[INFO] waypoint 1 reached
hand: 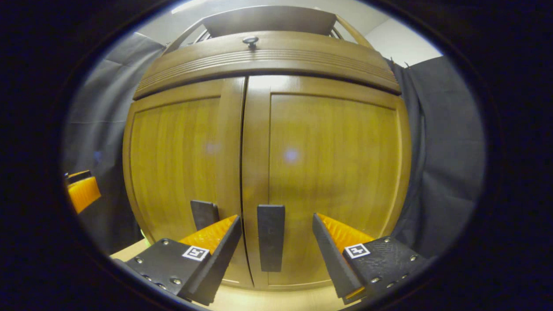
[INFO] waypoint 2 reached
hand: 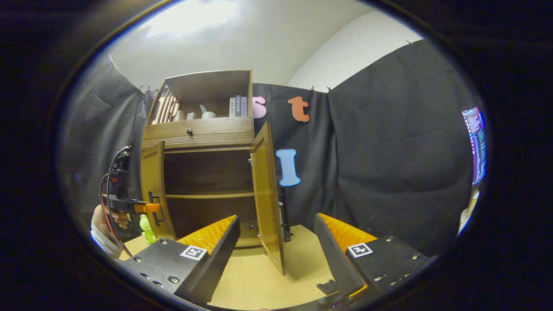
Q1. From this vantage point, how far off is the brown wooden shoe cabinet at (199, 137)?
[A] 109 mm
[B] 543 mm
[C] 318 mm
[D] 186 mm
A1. B

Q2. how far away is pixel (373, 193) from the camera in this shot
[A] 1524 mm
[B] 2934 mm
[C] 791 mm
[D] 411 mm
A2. C

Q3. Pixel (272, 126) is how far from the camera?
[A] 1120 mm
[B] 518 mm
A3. A

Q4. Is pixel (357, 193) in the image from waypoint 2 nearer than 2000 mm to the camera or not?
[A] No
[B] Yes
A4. B

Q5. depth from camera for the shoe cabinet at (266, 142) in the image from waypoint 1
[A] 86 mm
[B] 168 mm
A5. B

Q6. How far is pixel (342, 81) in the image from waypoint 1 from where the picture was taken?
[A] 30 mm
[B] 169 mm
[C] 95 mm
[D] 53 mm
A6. B

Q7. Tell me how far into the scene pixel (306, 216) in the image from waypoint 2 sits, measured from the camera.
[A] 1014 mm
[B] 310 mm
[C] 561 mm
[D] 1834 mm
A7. A

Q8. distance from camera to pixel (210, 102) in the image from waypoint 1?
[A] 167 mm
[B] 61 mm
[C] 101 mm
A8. A

